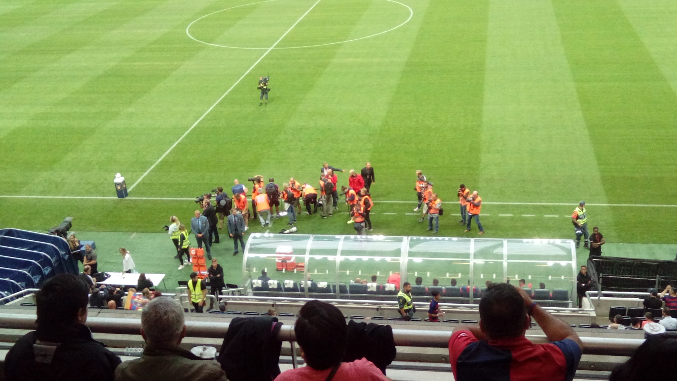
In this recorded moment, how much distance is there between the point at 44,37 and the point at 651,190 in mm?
35852

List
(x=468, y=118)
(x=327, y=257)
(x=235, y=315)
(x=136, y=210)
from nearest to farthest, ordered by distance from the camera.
1. (x=235, y=315)
2. (x=327, y=257)
3. (x=136, y=210)
4. (x=468, y=118)

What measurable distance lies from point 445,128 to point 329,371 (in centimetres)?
2396

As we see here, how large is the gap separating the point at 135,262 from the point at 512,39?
23.7m

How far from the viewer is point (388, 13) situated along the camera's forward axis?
138 feet

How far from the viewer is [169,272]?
19.6 metres

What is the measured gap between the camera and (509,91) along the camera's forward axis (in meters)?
29.9

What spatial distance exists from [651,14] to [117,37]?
30.6 metres

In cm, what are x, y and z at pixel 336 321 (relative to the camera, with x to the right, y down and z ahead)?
(-1, 71, 375)

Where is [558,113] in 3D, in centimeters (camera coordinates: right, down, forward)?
(883, -311, 2752)

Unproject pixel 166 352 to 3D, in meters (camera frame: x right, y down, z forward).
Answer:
(-0.97, 0.91, 3.91)

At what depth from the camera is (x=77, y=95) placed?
33.1 m

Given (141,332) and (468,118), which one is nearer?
(141,332)

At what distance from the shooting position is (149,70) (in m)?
35.6

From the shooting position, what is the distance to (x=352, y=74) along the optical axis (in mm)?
33043

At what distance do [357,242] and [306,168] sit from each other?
28.6ft

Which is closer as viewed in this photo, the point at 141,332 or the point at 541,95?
the point at 141,332

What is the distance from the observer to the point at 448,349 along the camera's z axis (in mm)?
4154

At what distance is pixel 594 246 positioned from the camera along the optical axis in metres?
17.6

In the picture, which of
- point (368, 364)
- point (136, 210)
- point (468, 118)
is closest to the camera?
point (368, 364)

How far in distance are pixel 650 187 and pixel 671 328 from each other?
1098 centimetres

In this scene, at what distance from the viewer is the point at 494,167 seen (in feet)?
78.9

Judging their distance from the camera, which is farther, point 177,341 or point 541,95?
point 541,95
